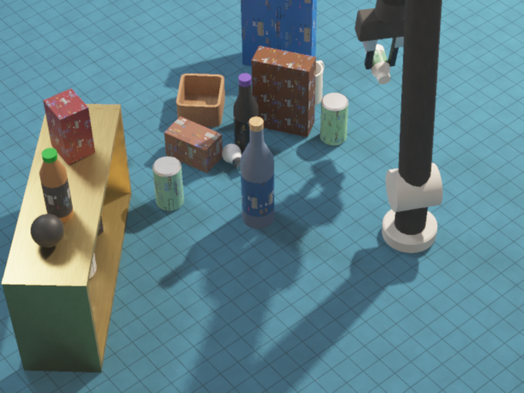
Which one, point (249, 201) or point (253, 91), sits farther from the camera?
point (253, 91)

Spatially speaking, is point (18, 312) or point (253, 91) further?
point (253, 91)

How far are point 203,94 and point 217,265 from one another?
1.926 feet

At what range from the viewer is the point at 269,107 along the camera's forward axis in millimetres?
3025

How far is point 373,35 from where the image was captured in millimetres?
2728

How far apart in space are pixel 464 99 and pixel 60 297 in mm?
1273

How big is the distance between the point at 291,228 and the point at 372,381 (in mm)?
466

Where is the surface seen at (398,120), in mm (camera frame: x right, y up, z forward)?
(345, 192, 3094)

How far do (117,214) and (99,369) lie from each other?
44.2 centimetres

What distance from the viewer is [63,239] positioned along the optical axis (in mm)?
2443

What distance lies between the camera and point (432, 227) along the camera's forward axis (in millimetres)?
2788

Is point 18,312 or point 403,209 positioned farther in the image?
point 403,209

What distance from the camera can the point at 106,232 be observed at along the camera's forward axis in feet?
9.239

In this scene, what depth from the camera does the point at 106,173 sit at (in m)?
2.574

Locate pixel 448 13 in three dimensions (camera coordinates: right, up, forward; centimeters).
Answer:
(51.8, 50.9, 340.2)

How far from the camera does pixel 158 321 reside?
104.37 inches

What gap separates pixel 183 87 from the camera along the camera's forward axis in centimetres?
313.4
